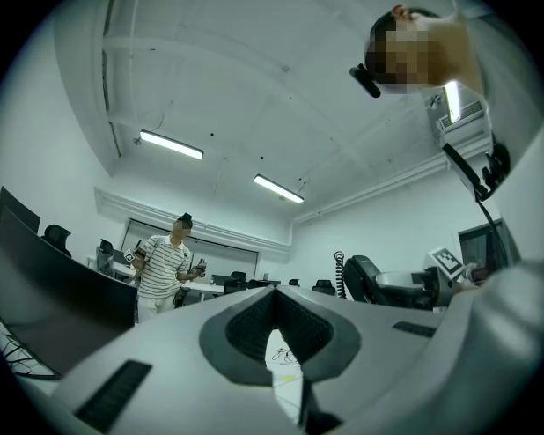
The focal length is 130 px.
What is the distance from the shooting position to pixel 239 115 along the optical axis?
6.159 feet

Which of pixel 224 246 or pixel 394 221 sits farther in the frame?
pixel 224 246

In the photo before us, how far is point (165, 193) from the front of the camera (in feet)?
9.34

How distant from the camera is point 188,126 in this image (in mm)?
2009

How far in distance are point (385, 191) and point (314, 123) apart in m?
2.10

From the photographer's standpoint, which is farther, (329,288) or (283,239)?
(283,239)

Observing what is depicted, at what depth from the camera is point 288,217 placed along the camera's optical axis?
4.57 meters

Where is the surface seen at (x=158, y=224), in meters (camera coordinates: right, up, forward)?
(-2.851, -0.179, 2.724)

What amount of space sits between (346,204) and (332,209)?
0.37 metres

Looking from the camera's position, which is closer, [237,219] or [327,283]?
[327,283]

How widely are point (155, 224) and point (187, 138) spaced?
7.249ft

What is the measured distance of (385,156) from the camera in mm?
2084

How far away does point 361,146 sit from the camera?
2.07 meters

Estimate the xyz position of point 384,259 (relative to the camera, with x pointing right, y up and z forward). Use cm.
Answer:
(222.2, -82.3, 210.0)

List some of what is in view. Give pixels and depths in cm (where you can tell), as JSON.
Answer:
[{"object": "striped shirt", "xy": [166, 270]}, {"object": "handset", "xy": [361, 281], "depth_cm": 18.1}]

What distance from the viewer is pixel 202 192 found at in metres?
3.35

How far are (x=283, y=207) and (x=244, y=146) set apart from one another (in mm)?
2488

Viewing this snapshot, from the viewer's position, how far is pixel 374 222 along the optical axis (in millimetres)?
2455
